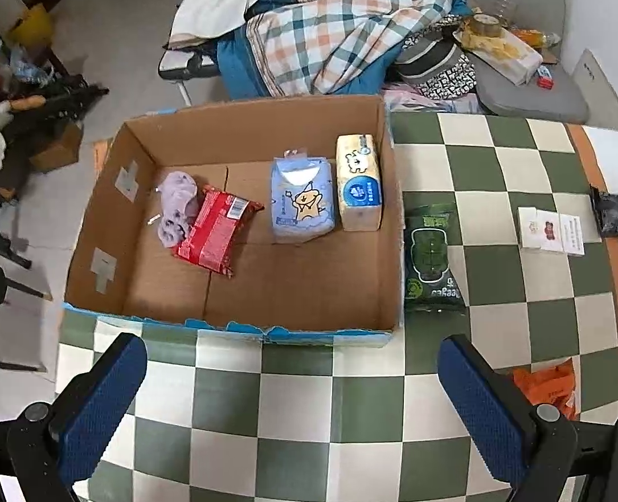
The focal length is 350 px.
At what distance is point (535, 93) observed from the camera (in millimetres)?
799

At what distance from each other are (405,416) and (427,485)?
0.088 m

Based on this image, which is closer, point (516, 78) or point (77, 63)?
point (516, 78)

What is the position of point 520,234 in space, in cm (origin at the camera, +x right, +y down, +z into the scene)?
(26.4, -1.8, 38.2)

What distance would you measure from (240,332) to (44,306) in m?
1.447

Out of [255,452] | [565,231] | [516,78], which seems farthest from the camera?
[516,78]

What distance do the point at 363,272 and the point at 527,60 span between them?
879 mm

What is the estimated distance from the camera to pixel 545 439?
2.31 inches

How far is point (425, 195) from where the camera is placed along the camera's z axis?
0.418m

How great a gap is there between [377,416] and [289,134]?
334 millimetres

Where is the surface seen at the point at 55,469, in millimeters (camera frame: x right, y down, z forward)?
(-51, 46, 48)

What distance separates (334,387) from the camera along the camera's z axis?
351 millimetres

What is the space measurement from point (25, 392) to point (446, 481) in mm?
1613

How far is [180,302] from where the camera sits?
0.393 meters

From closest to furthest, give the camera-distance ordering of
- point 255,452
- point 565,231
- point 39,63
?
point 255,452 < point 565,231 < point 39,63

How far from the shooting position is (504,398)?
74 millimetres

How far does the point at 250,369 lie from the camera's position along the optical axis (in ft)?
1.204

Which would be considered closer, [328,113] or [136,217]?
[328,113]

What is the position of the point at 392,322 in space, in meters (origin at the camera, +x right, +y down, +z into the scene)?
(0.068, 0.058, 0.277)

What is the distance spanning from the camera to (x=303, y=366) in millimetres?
363

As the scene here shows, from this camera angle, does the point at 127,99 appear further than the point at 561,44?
Yes

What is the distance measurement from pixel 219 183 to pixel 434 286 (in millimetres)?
295

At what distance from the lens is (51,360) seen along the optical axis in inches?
43.77
